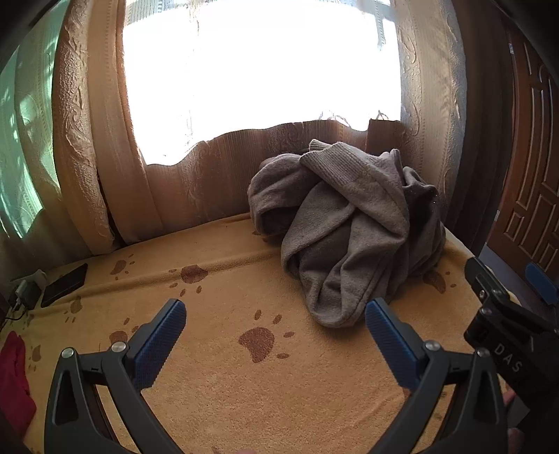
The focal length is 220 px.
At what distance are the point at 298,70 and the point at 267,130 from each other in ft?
0.45

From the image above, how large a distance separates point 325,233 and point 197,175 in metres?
0.26

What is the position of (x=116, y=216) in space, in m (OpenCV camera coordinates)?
(-0.315, -0.041, 0.339)

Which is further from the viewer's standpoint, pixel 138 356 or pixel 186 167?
pixel 186 167

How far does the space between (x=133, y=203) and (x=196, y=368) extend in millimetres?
318

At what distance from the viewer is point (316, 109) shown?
366 mm

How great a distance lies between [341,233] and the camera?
246mm

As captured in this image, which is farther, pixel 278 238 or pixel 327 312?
pixel 278 238

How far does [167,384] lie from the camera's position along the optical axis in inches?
6.70

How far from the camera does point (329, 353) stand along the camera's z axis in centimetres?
19.2

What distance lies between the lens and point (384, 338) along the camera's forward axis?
0.08 meters

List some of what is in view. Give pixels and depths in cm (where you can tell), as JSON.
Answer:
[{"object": "charger", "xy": [26, 293]}, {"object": "patterned curtain", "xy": [105, 140], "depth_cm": 24.7}, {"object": "red cloth", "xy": [14, 381]}, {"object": "crumpled grey sweater", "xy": [349, 224], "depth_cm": 24.8}, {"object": "black phone", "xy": [65, 285]}]

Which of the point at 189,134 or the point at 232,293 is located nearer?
the point at 232,293

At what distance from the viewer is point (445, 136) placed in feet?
1.05

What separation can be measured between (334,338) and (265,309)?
8.9cm

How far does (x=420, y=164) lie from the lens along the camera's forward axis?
42.8cm

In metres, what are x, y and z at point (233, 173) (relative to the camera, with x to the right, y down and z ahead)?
(-0.081, -0.124, 0.398)

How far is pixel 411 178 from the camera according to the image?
0.729 ft
